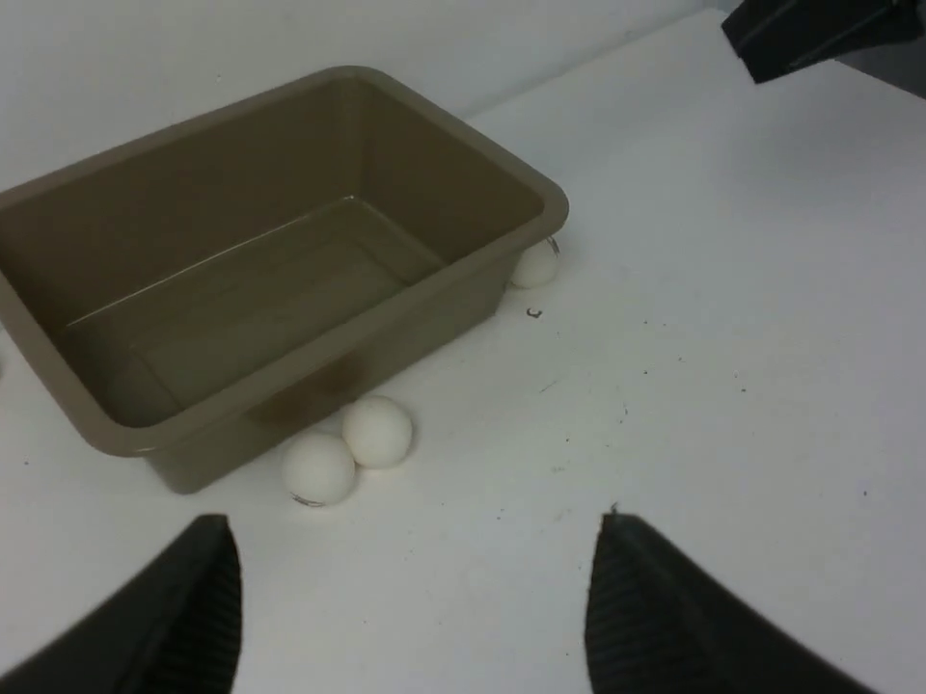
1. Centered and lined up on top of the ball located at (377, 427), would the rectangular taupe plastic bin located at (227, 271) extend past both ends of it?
Yes.
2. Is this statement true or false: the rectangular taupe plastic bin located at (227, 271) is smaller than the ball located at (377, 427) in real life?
False.
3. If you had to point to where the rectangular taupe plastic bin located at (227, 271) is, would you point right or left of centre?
Left.
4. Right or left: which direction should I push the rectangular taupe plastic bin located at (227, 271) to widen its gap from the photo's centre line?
Left.
